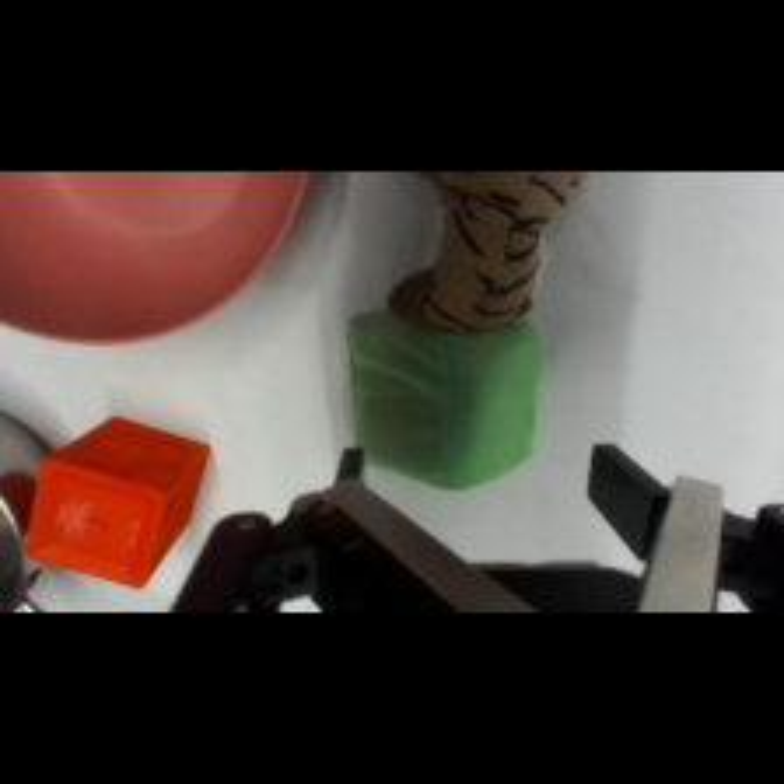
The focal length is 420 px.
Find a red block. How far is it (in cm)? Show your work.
Pixel: (113, 505)
Edges: (93, 577), (135, 425)
Size in the image = √((135 − 93)² + (577 − 425)²) = 158 px
Real size ≈ 7.5 cm
Depth = focal length × real size ÷ size in the image = 420 × 7.5 ÷ 158 = 19.9 cm
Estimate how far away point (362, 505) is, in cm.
10.1
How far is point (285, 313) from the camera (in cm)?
21.7
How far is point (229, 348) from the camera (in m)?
0.22
